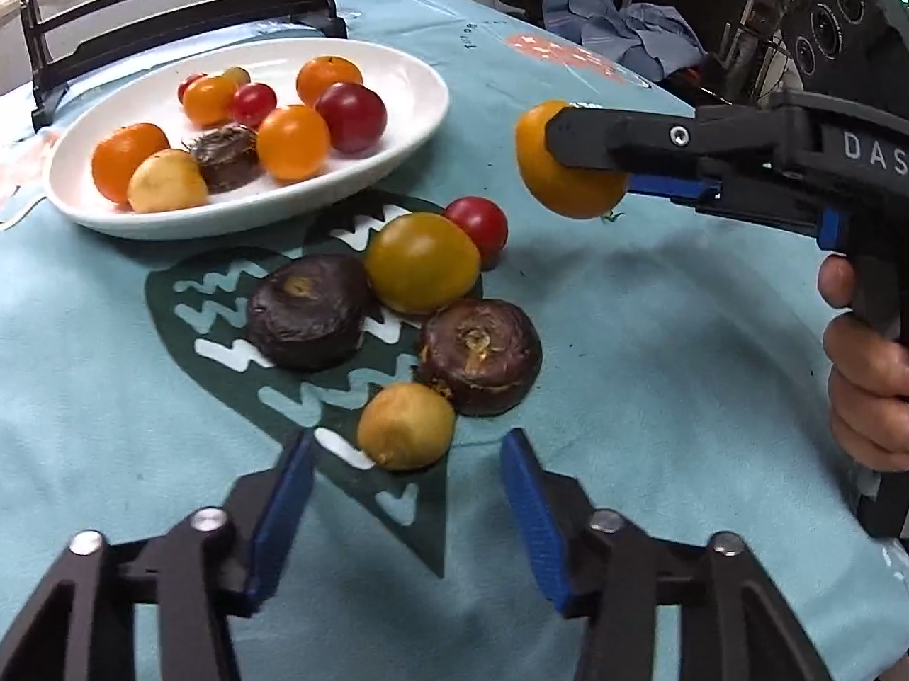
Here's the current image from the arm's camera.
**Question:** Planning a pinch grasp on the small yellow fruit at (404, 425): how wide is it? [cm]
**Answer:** Maybe 2.8 centimeters.

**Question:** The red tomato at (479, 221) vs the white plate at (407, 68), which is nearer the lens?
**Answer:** That's the red tomato.

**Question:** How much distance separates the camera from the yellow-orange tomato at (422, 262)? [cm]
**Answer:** Around 15.0 centimeters.

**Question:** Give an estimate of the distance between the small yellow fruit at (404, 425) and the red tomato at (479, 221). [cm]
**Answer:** roughly 9.3 centimeters

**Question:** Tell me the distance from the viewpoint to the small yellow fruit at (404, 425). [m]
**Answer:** Approximately 0.121 meters.

